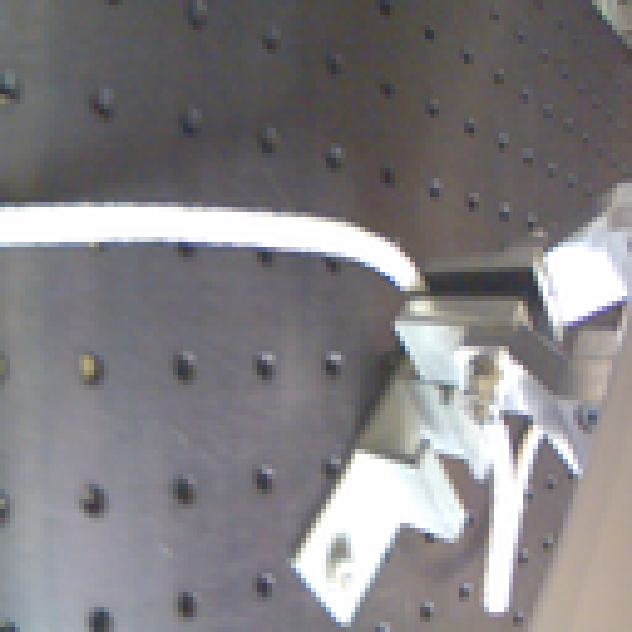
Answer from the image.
Depth estimate for pixel (101, 145), please.
I'd estimate 11.8 cm.
pixel (362, 303) further from lens than pixel (199, 565)
yes
What is the Euclidean distance between pixel (362, 303) and pixel (303, 560)?
Roughly 6.4 cm in a straight line.
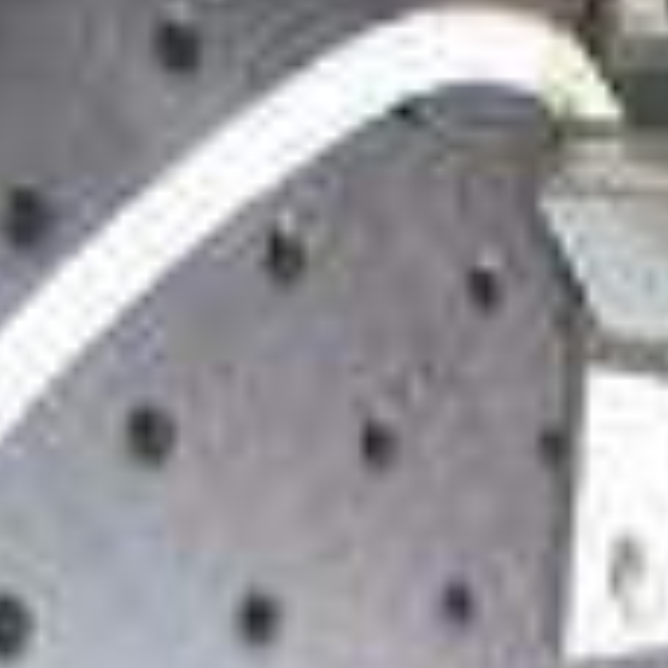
Depth estimate for pixel (134, 416), please.
I'd estimate 14.7 cm.
pixel (17, 123) further from lens than pixel (462, 662)
no
What is the Euclidean distance between pixel (228, 87) and pixel (462, 662)?
Roughly 7.2 cm in a straight line.
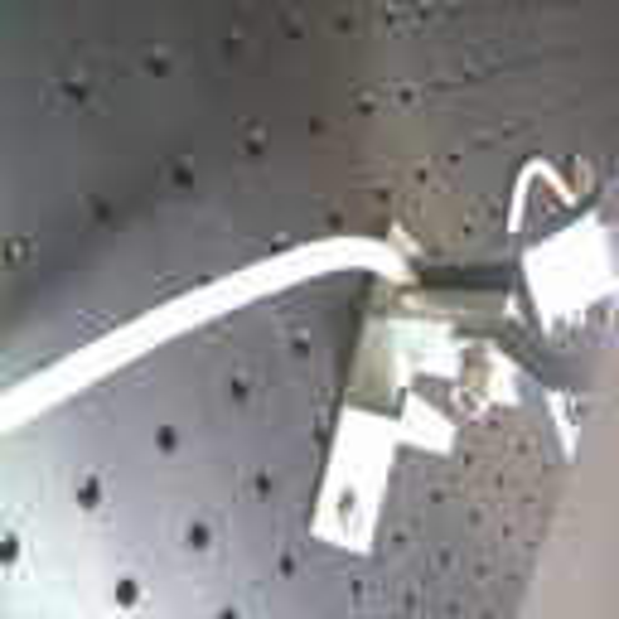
Depth estimate for pixel (113, 239), please.
I'd estimate 12.3 cm.
pixel (60, 452) further from lens than pixel (244, 539)
no
What is the Euclidean distance between pixel (60, 423) and pixel (60, 452)?
Roughly 0.5 cm in a straight line.
